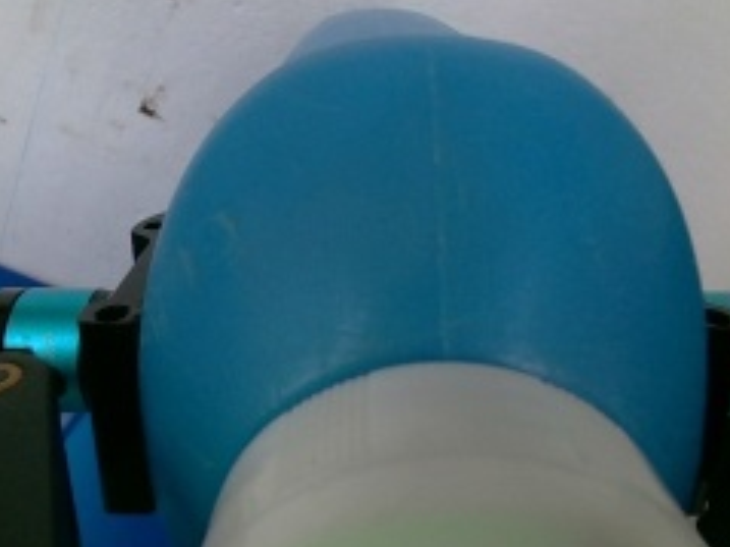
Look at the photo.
Give the depth of the point at (x=135, y=22) relative to the camera. Answer: 230 mm
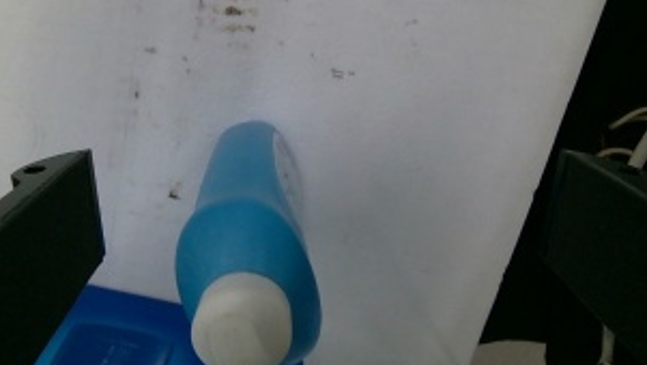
Give the depth of the point at (x=602, y=293) relative to the camera. Answer: 91 mm
